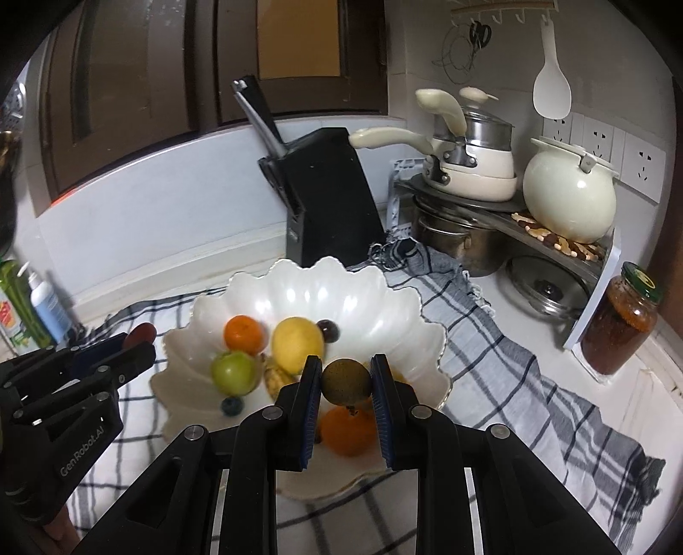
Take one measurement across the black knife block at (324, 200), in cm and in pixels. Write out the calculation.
True size: about 13.1 cm
Edge pixels: (287, 213), (368, 186)
Size in the image = sqrt((368 - 287)^2 + (213 - 186)^2) = 85 px
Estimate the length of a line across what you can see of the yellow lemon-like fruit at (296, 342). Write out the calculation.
True size: about 5.5 cm
Edge pixels: (274, 358), (318, 328)
Size in the image = sqrt((318 - 274)^2 + (358 - 328)^2) = 53 px
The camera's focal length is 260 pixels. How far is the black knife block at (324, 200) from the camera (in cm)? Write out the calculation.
Distance from the camera = focal length * true size / size in the image = 260 * 13.1 / 85 = 40.1 cm
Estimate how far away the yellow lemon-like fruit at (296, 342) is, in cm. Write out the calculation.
Distance from the camera = focal length * true size / size in the image = 260 * 5.5 / 53 = 27.0 cm
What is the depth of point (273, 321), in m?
0.33
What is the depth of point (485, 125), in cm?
29.5
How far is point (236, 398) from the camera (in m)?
0.24
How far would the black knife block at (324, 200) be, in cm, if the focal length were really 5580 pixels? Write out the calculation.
Distance from the camera = focal length * true size / size in the image = 5580 * 13.1 / 85 = 860.0 cm
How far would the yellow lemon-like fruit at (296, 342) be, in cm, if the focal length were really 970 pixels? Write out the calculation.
Distance from the camera = focal length * true size / size in the image = 970 * 5.5 / 53 = 100.7 cm
